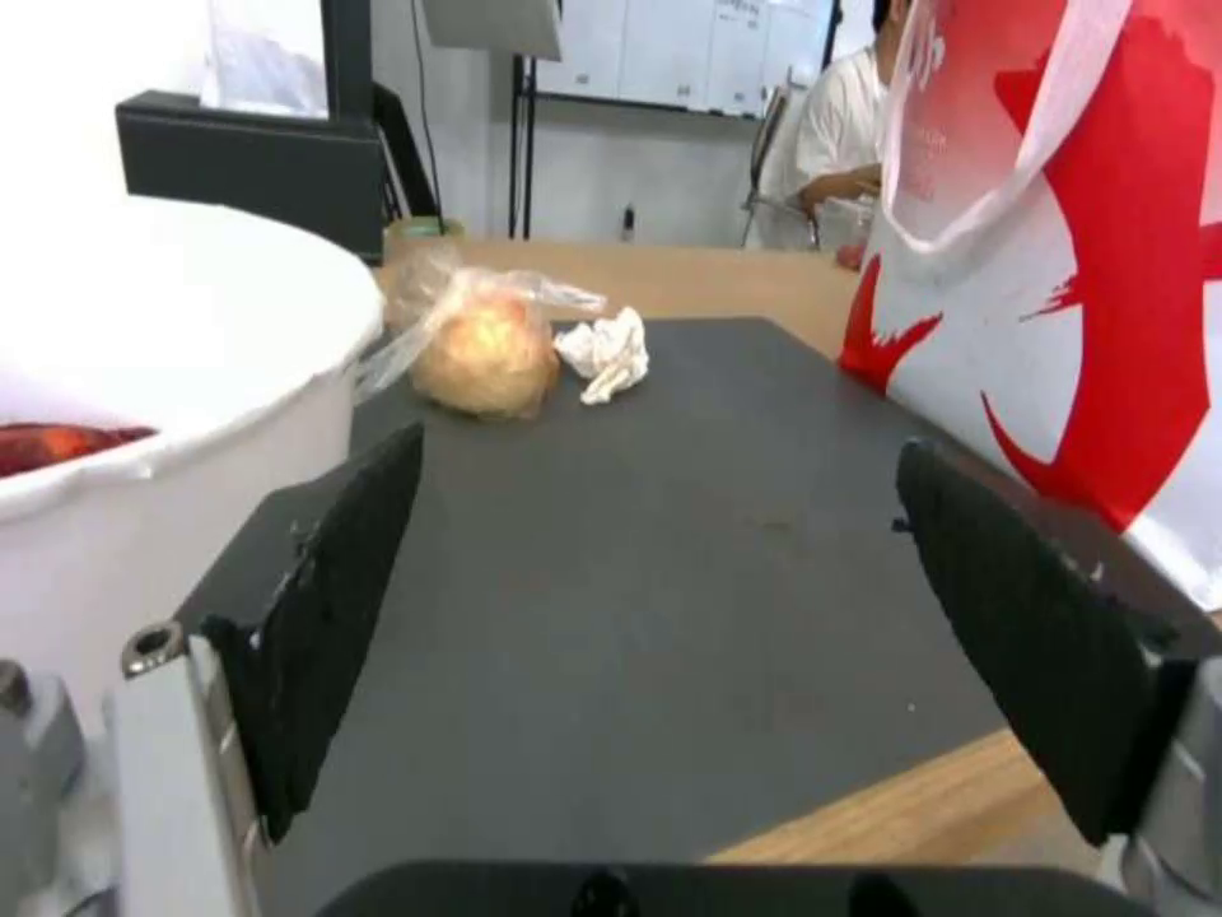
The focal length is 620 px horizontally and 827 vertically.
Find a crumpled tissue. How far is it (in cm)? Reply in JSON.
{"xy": [611, 357], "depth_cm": 41.6}
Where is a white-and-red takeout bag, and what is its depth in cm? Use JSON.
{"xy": [1095, 256], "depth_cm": 31.9}
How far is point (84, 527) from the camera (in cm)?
12.8
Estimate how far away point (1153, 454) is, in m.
0.321
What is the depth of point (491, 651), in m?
0.241
